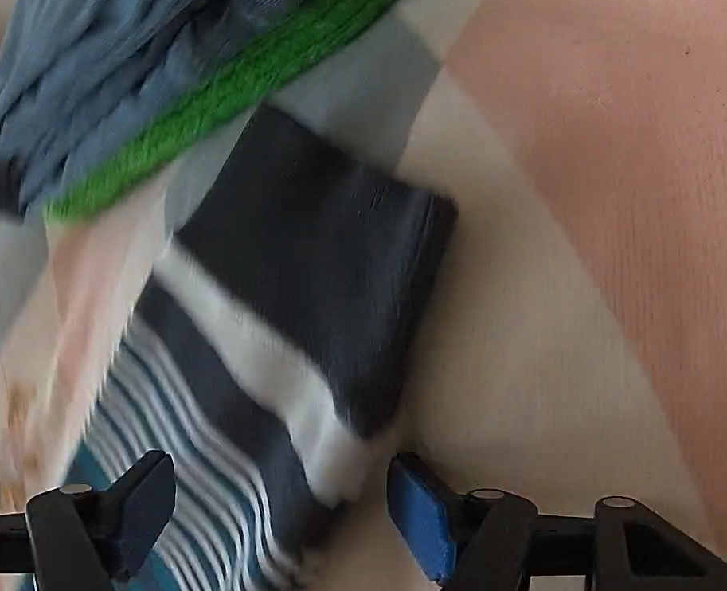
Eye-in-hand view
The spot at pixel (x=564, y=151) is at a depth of 146 millimetres.
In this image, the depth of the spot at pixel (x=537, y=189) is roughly 149 millimetres.
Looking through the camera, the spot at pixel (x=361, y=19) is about 189 millimetres away.
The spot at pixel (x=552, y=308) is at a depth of 143 millimetres.
